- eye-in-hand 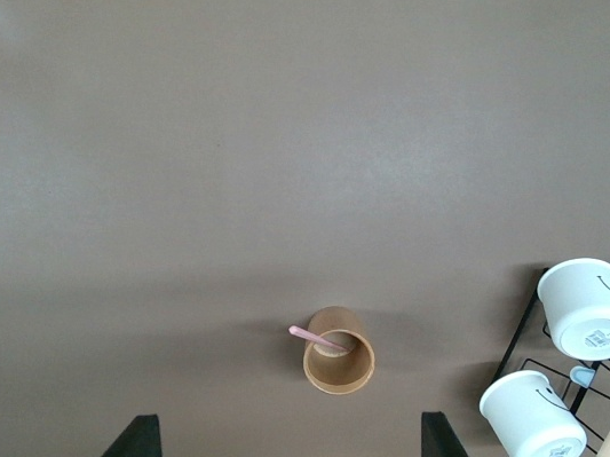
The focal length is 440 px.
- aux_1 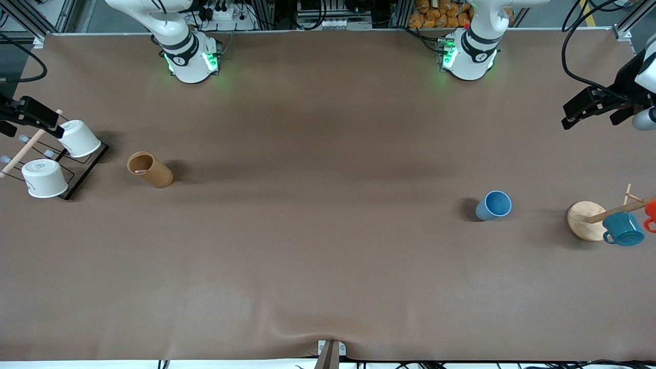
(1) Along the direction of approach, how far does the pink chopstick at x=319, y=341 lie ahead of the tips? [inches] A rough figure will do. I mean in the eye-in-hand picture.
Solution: 13 inches.
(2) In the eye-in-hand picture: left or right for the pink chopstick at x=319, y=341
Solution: Right.
